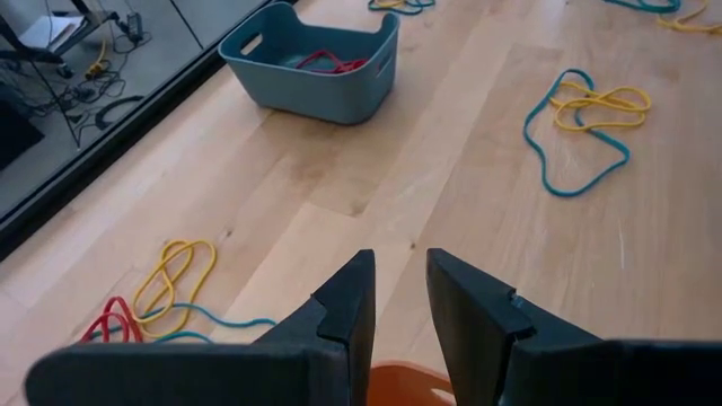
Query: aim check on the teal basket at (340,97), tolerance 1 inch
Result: Nope
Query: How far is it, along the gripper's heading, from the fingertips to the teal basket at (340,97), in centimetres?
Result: ~21.3 centimetres
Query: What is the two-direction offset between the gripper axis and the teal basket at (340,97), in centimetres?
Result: Left: 3.0 centimetres and up: 3.8 centimetres
